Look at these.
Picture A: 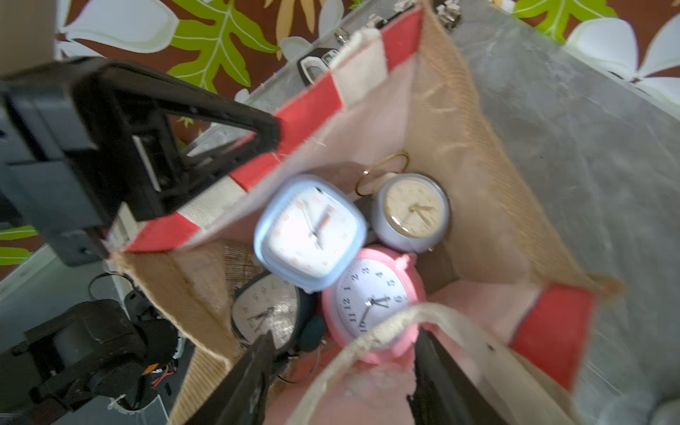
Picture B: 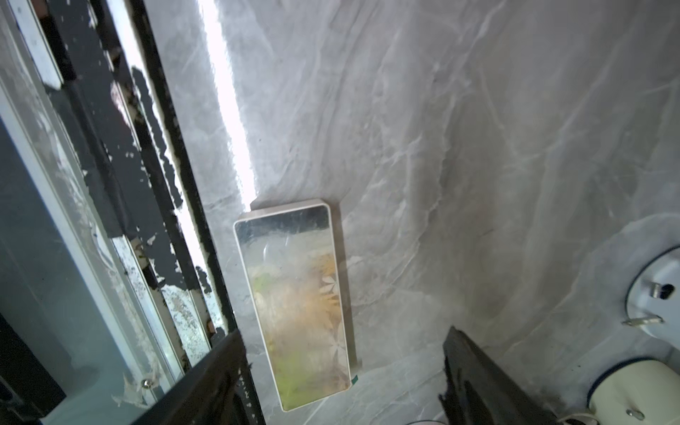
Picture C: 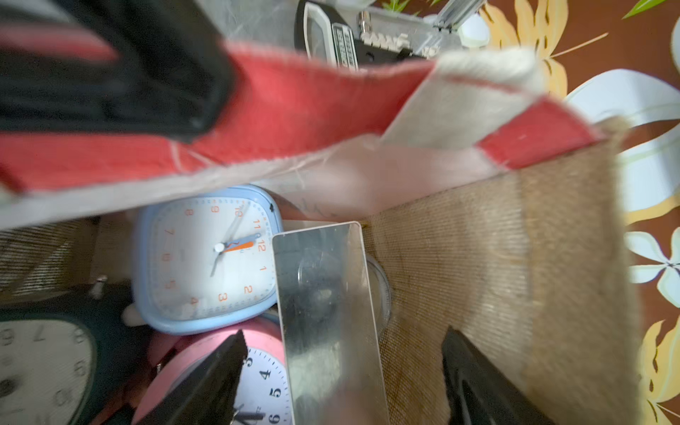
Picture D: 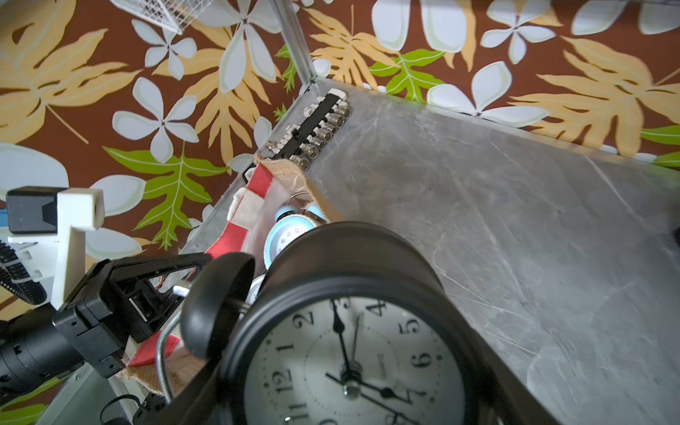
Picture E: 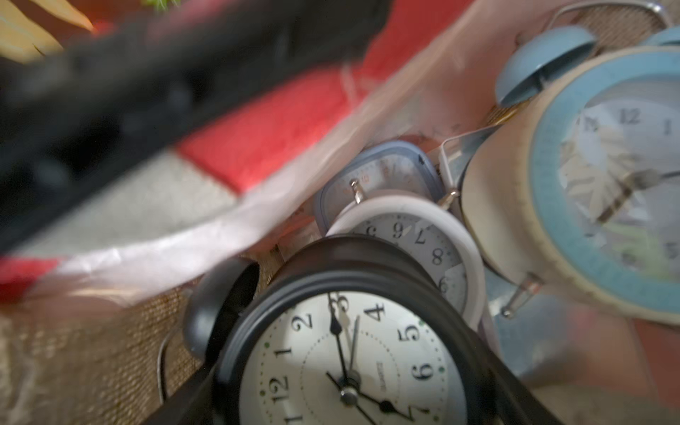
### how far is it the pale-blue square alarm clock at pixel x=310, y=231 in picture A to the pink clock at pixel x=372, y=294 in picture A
0.10 m.

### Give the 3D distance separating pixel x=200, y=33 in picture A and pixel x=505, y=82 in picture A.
0.50 m.

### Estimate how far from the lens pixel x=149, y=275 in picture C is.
0.14 m.

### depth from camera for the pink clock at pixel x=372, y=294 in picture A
0.25 m.

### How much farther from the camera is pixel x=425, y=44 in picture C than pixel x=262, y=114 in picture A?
0.28 m.

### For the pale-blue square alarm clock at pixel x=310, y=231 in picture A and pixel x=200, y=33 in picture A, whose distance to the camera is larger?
Pixel x=200, y=33 in picture A.

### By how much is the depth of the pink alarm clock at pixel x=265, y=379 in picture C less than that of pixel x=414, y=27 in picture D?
0.29 m.

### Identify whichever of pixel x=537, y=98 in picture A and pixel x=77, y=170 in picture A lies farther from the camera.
Pixel x=537, y=98 in picture A.

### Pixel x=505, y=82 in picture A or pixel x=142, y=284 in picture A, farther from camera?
Pixel x=505, y=82 in picture A.

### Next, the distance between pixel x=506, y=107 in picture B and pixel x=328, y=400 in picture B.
0.28 m.

